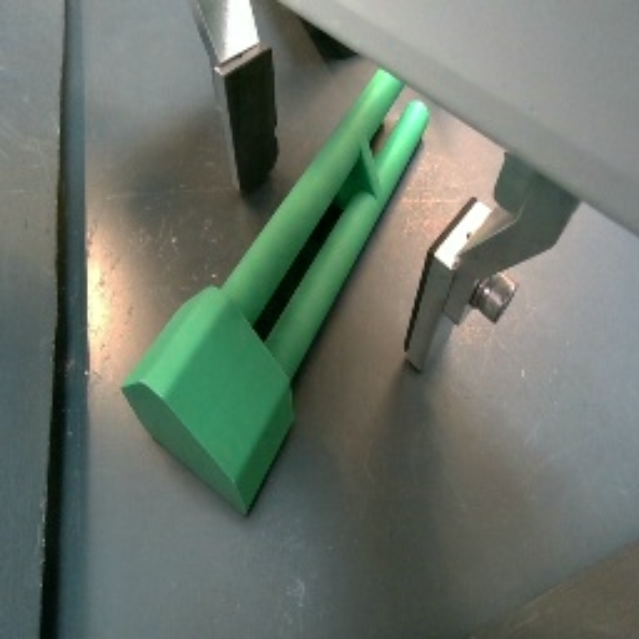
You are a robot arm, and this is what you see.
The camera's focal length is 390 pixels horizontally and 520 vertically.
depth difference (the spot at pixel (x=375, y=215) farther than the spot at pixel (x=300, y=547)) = 1.7 in
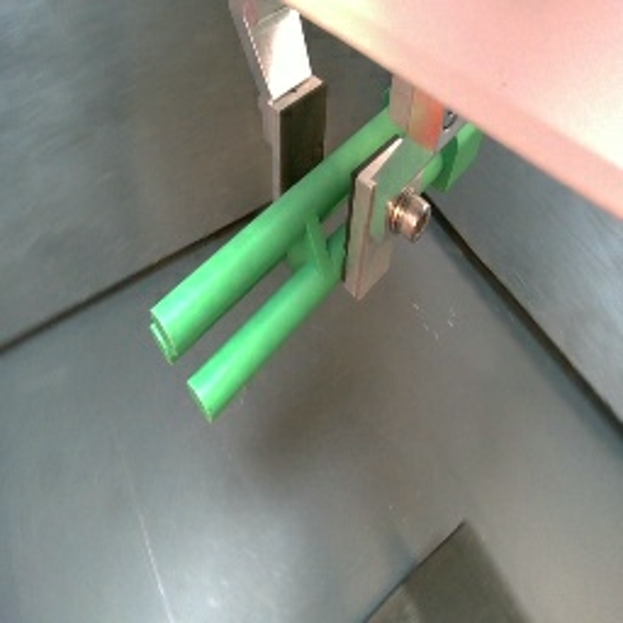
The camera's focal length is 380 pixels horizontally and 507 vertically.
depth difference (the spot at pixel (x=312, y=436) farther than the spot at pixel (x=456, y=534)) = 2.1 in
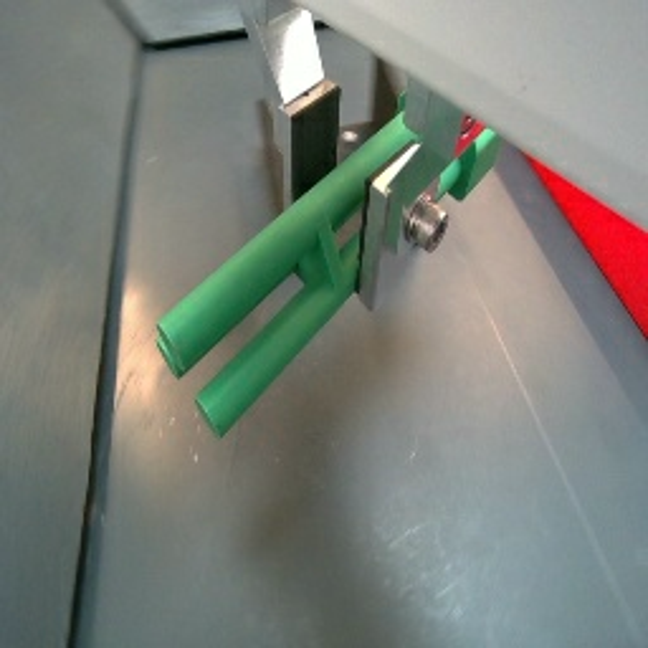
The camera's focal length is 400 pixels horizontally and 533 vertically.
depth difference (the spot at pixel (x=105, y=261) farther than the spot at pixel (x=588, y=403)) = 1.6 in
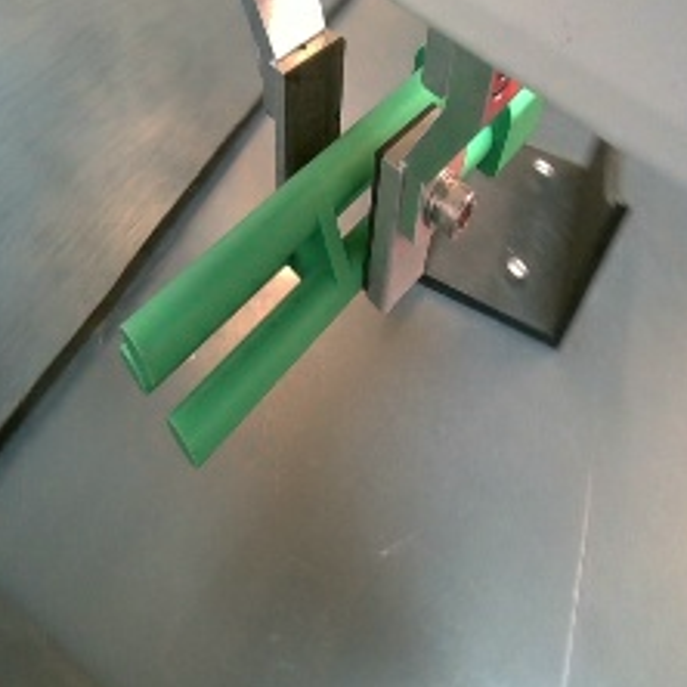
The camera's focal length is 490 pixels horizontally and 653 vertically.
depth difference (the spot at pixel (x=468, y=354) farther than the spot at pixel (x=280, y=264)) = 5.3 in
